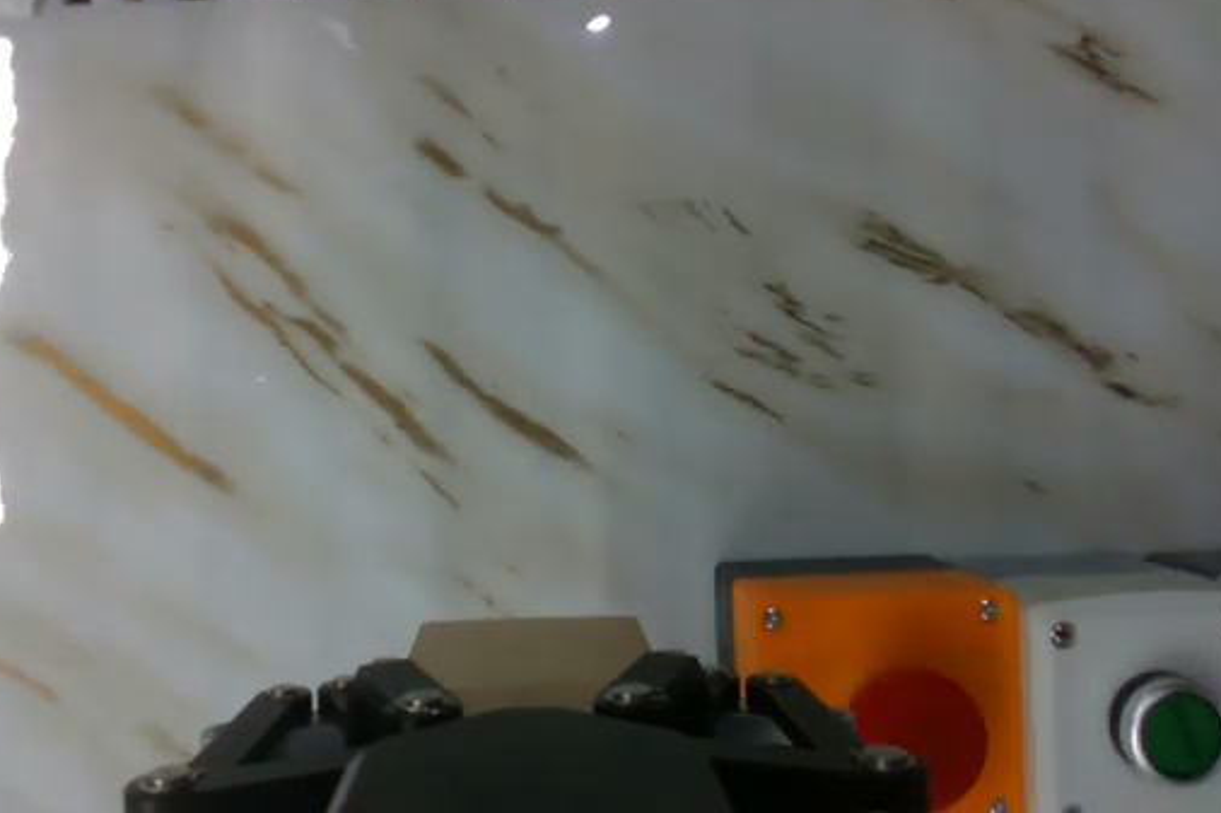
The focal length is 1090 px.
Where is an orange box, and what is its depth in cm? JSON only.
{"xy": [896, 640], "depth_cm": 32.1}
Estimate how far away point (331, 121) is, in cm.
38.1
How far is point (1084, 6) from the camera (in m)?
0.388
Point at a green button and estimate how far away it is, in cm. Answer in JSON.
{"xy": [1181, 724], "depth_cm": 30.2}
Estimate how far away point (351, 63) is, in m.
0.382
